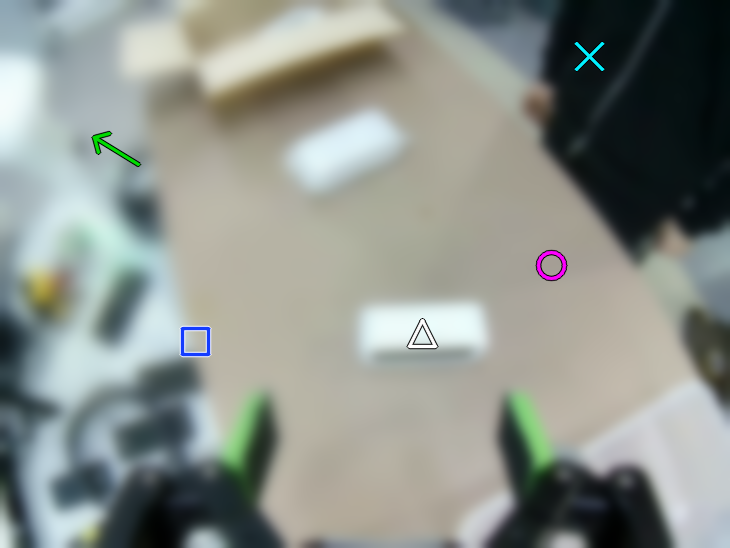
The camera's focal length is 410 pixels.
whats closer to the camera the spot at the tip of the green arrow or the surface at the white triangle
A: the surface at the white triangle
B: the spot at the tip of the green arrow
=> A: the surface at the white triangle
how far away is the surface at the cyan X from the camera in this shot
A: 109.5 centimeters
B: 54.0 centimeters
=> B: 54.0 centimeters
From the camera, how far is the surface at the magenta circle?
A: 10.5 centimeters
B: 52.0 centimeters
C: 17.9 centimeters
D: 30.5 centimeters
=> B: 52.0 centimeters
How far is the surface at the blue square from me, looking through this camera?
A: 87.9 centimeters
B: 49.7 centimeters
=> B: 49.7 centimeters
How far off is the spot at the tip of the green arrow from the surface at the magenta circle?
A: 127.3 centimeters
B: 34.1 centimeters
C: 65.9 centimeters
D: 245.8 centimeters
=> D: 245.8 centimeters
